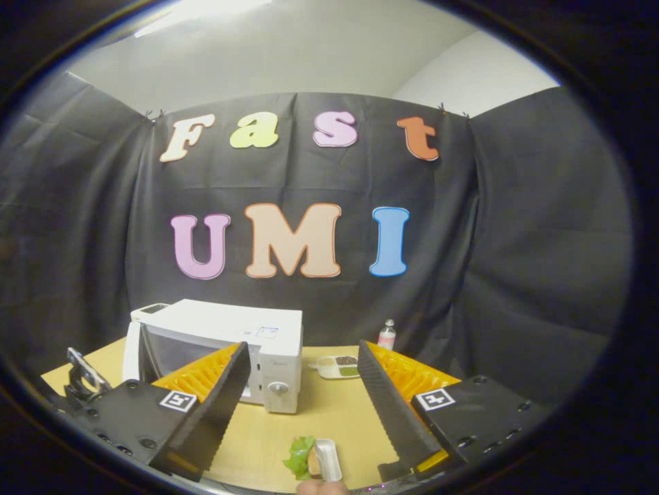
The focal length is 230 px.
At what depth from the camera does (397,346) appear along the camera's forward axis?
2.903 feet

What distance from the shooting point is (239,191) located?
82.3 centimetres

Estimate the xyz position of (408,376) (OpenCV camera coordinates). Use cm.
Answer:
(4.6, 7.9, 9.5)

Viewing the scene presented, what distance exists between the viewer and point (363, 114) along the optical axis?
867 millimetres

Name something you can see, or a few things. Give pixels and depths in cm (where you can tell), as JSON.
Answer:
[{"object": "sandwich", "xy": [305, 456]}, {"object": "microwave oven", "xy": [283, 357], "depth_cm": 38.7}]

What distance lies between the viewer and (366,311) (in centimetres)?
87.1

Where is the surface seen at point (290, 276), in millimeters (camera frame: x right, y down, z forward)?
(-153, 129, 840)

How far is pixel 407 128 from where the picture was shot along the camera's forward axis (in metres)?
0.867

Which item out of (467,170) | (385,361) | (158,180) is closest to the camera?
(385,361)

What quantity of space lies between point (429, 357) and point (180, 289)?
4.092 feet

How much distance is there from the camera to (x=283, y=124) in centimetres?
83.6

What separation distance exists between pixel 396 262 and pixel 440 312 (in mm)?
370

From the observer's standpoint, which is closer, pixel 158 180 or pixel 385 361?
pixel 385 361

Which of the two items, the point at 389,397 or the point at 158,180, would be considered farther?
the point at 158,180

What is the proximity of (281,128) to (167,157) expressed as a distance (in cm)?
60.2

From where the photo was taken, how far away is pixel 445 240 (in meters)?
0.876

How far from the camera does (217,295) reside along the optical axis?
0.813 metres

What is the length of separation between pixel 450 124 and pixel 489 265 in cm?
82.4
